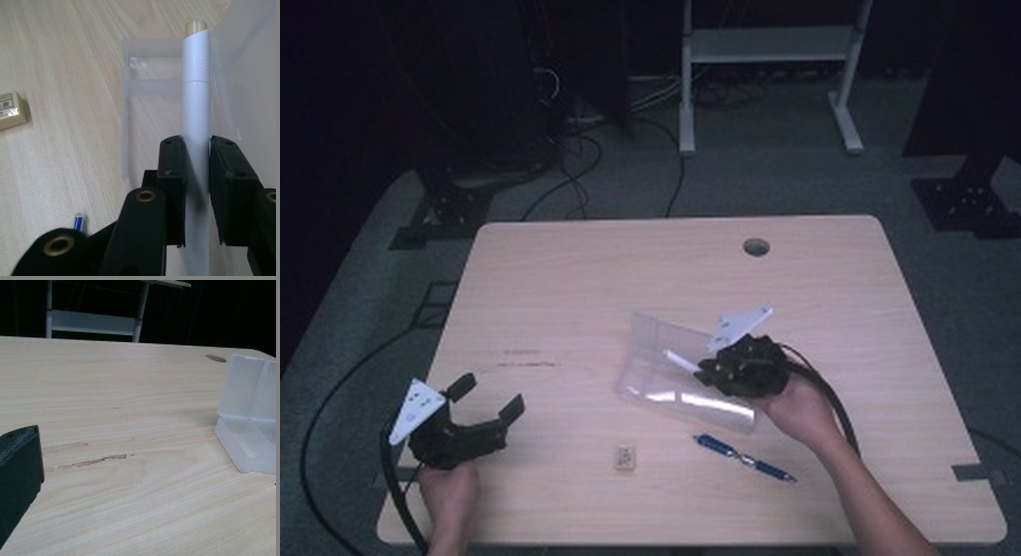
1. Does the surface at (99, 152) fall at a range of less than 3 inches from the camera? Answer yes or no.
no
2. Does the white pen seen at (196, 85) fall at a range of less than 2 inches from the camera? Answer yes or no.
no
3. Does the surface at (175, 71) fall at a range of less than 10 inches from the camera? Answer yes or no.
yes
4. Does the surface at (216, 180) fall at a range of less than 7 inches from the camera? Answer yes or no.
yes
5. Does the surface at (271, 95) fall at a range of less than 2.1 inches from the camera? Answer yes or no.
no
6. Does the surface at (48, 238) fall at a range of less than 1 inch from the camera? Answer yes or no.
no
